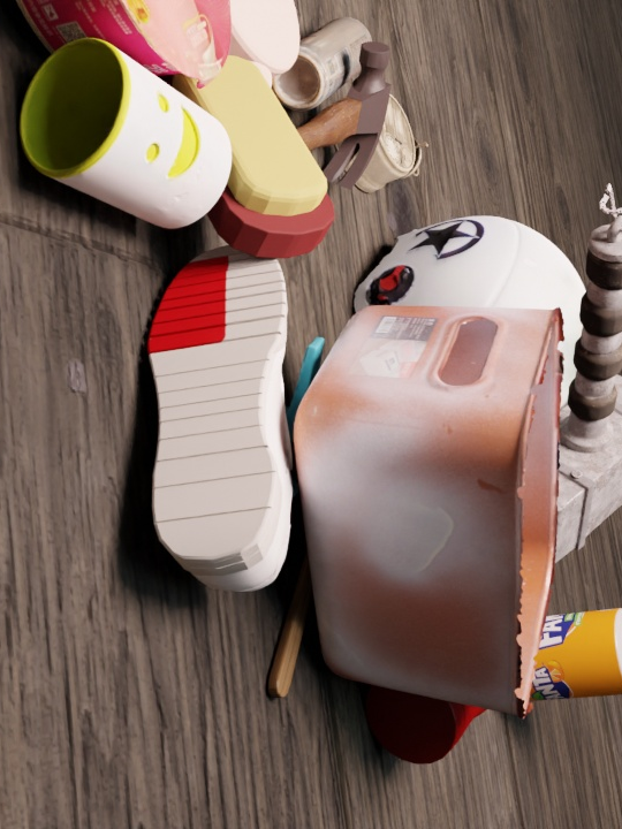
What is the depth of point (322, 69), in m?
0.91
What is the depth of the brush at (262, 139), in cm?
71.7
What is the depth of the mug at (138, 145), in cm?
64.3
